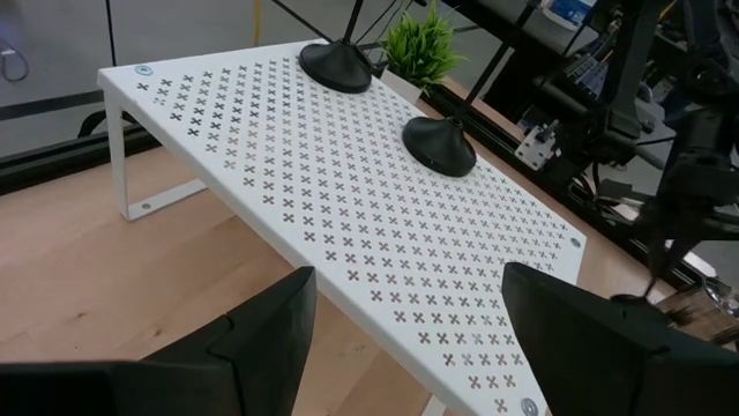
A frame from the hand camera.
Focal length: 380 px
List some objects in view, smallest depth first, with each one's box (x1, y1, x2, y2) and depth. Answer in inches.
white perforated metal shelf: [98, 43, 585, 415], 8.9 in
black cone-shaped base: [403, 117, 476, 177], 11.8 in
black cone-shaped base: [299, 42, 372, 94], 12.7 in
metal cup: [656, 277, 739, 346], 17.6 in
green potted plant: [381, 0, 464, 103], 21.3 in

